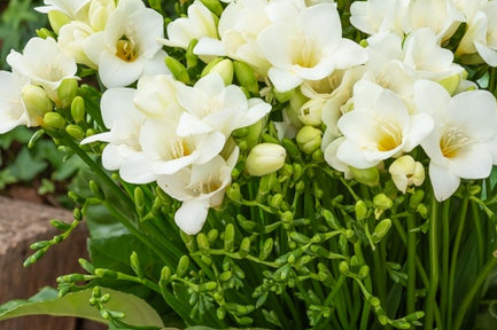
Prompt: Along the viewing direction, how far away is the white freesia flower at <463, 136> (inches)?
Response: approx. 32.8 inches

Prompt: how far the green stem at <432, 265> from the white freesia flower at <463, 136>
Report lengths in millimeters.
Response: approx. 105 millimeters

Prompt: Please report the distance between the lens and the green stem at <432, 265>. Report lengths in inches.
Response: approx. 35.6 inches

